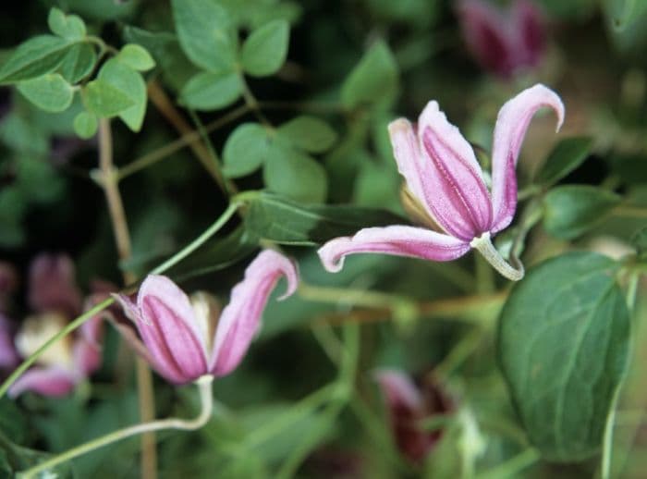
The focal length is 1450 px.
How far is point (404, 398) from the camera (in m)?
0.542
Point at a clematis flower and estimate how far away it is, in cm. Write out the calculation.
Position in the image: (452, 187)
Endpoints: (328, 270), (554, 92)
Size in the image = √((554 − 328)² + (270 − 92)²) = 288 px
Real size ≈ 7.0 cm
Depth = focal length × real size / size in the image = 1450 × 7.0 / 288 = 35.2 cm
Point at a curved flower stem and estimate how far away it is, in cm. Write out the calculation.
Position in the image: (496, 258)
Endpoints: (474, 238), (520, 278)
Size in the image = √((520 − 474)² + (278 − 238)²) = 61 px
Real size ≈ 1.5 cm
Depth = focal length × real size / size in the image = 1450 × 1.5 / 61 = 35.7 cm
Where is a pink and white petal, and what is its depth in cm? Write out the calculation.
Position in the image: (393, 244)
Endpoints: (317, 251), (467, 242)
Size in the image = √((467 − 317)² + (251 − 242)²) = 150 px
Real size ≈ 3.7 cm
Depth = focal length × real size / size in the image = 1450 × 3.7 / 150 = 35.8 cm
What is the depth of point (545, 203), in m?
0.413
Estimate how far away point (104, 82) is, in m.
0.371
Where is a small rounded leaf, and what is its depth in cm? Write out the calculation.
Position in the image: (211, 91)
Endpoints: (180, 96), (241, 84)
Size in the image = √((241 − 180)² + (96 − 84)²) = 62 px
Real size ≈ 1.8 cm
Depth = focal length × real size / size in the image = 1450 × 1.8 / 62 = 42.1 cm
